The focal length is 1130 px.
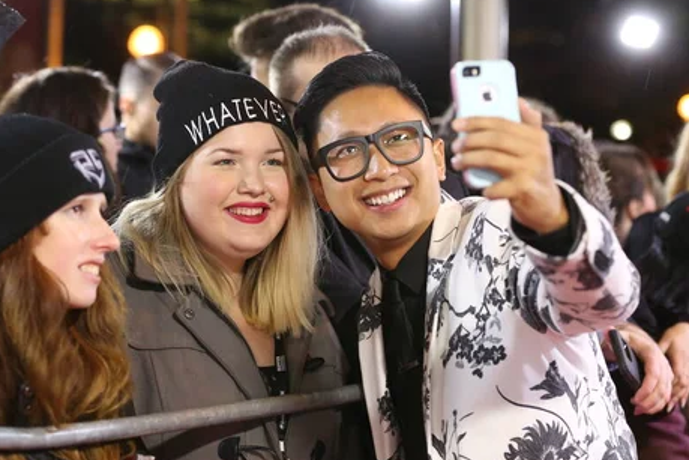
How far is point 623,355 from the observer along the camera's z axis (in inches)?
100

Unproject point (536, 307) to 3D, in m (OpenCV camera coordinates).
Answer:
(0.35, 0.14, 2.03)

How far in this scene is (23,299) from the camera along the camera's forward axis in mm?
2021

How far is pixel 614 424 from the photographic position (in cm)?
224

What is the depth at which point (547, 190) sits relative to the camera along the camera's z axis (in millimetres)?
1770

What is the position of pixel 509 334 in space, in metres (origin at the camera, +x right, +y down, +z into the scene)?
(0.31, 0.20, 2.14)

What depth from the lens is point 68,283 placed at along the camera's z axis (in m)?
2.10

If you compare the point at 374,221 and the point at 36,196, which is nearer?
the point at 36,196

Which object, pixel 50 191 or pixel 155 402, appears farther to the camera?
pixel 155 402

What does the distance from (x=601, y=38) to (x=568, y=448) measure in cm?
1817

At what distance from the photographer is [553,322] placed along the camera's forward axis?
2007 mm

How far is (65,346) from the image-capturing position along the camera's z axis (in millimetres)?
2102

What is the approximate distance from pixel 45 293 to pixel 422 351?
31.4 inches

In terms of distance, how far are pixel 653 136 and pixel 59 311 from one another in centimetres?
1926

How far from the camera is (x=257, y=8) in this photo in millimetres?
22749

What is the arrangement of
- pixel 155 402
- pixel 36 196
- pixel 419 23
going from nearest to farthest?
pixel 36 196, pixel 155 402, pixel 419 23

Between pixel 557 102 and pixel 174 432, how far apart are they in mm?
17992

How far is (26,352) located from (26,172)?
0.32 meters

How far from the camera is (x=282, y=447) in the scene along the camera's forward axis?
99.2 inches

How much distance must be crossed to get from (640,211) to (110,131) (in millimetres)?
2433

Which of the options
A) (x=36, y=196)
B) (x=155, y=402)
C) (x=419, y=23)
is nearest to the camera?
(x=36, y=196)

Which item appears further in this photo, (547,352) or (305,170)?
(305,170)

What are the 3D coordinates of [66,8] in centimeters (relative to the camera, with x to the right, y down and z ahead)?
(-462, -368, 1876)
